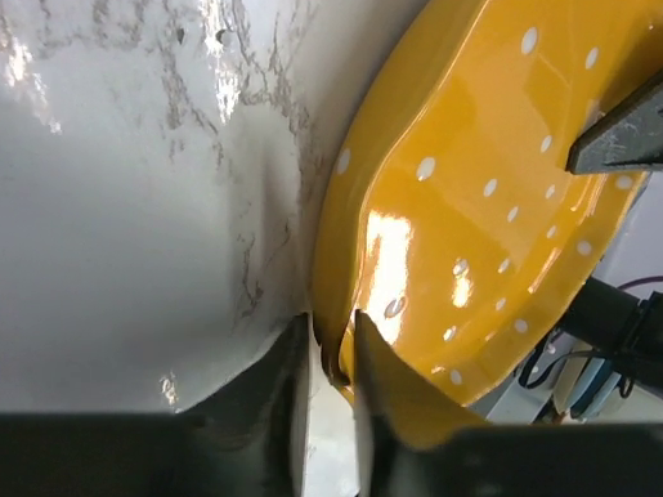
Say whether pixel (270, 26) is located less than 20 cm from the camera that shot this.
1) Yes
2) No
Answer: 1) Yes
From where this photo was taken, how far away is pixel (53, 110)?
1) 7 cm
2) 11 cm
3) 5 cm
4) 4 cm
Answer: 1) 7 cm
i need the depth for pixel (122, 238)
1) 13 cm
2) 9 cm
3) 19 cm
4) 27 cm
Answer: 2) 9 cm
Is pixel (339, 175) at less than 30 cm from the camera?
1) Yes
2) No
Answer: 1) Yes
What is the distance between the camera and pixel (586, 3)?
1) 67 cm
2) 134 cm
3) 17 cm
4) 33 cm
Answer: 3) 17 cm
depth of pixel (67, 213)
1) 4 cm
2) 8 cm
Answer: 2) 8 cm
